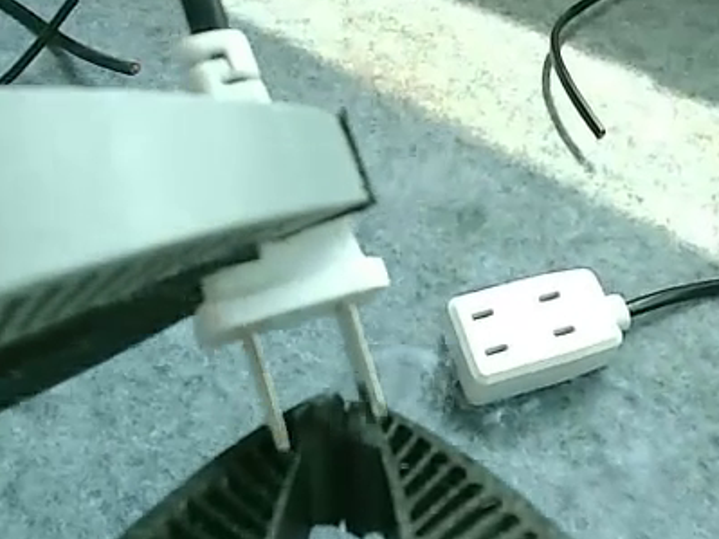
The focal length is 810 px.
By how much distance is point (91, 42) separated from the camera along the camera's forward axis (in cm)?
33.4

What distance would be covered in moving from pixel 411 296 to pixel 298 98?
98mm

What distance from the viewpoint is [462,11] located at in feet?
1.12

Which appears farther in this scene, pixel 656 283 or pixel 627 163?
pixel 627 163

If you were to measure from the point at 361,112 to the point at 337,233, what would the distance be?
0.21 metres

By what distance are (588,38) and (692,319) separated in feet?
0.44

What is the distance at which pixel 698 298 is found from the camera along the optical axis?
0.27 meters

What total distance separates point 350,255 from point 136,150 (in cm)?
3.9

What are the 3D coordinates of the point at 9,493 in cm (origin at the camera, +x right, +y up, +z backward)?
(-9.9, -6.3, -23.9)

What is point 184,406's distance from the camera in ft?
0.82

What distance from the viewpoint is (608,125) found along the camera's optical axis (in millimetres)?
307

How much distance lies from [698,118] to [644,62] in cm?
3.4

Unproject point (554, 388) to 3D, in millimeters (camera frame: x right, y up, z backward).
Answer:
(61, -37, -252)

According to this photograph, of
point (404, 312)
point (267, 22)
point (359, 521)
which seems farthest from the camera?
point (267, 22)

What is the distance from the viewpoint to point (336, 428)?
0.12 metres

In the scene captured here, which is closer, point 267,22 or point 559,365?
point 559,365

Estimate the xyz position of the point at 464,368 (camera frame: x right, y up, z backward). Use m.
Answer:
(0.031, -0.029, -0.239)

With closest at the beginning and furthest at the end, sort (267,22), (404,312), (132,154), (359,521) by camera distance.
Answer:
(132,154), (359,521), (404,312), (267,22)

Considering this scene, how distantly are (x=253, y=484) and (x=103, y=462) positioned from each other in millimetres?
152

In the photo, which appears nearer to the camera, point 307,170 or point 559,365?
point 307,170

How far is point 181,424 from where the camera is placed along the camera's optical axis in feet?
0.81

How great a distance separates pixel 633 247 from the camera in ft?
0.91

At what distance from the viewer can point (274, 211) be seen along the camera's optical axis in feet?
0.29
